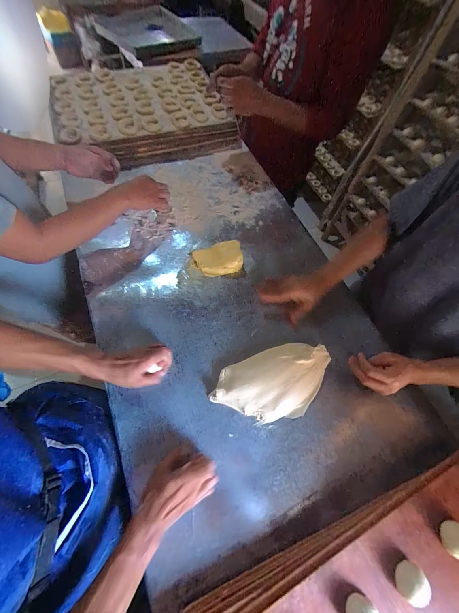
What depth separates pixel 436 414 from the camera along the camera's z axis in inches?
20.70

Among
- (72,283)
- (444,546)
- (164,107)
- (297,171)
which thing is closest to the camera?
(444,546)

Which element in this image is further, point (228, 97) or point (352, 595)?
point (228, 97)

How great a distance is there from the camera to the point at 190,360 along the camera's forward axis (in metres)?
0.53

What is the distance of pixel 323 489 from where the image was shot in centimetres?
44.7

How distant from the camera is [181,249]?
2.196ft

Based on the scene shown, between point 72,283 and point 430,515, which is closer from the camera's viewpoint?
point 430,515

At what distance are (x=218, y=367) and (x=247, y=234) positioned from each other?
0.40 m

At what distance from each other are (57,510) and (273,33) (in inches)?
50.68

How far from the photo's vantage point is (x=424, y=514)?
0.40 metres

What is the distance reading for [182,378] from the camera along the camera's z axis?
516 millimetres

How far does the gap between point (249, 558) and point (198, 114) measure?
1192 millimetres

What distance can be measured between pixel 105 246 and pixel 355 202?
5.311 feet

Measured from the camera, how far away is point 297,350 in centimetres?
53.4

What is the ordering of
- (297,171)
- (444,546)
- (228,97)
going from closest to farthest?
(444,546)
(228,97)
(297,171)

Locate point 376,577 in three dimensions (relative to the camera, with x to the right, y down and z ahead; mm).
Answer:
(213, 391, 355)

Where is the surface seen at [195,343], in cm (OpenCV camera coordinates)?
(-7.7, 8.3, 55.3)

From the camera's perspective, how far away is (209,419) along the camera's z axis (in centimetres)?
48.6

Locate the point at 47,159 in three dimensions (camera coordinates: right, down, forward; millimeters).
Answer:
(-525, -424, 707)

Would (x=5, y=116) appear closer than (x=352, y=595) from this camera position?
No

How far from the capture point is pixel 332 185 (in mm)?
1802

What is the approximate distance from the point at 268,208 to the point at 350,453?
0.66 meters

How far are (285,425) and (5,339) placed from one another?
510 mm
